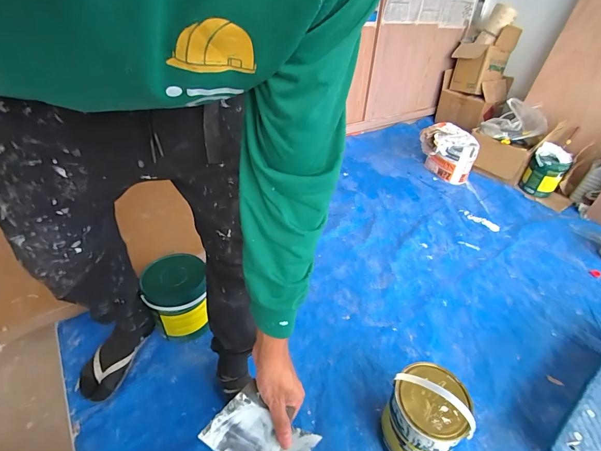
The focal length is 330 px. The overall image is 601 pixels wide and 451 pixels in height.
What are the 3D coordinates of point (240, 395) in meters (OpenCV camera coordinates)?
(-0.086, 0.251, 0.502)

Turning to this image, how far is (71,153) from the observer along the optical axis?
526 millimetres

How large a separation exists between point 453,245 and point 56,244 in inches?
53.51

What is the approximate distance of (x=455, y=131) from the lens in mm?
1717

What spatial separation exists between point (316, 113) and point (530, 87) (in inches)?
84.92

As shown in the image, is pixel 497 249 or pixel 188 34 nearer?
pixel 188 34

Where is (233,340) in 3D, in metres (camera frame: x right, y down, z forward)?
(-0.146, 0.260, 0.767)

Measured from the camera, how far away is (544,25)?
67.72 inches

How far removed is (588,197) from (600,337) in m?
0.856

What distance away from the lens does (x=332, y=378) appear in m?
0.949

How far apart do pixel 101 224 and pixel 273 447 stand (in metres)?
0.496

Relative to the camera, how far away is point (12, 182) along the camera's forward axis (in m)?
0.533

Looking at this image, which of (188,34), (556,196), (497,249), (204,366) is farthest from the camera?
(556,196)

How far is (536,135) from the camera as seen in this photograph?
1632 mm

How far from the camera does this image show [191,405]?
87.1cm

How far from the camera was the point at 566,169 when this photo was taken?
1573 millimetres

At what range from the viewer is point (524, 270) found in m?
1.320

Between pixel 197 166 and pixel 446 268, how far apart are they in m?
1.058

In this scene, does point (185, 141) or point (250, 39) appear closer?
point (250, 39)

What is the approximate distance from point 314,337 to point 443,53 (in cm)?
203.3

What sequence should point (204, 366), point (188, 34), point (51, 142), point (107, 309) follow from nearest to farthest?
point (188, 34) → point (51, 142) → point (107, 309) → point (204, 366)

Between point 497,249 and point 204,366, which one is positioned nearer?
point 204,366

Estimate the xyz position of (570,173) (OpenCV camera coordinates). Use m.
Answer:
(1.395, -0.267, 1.613)
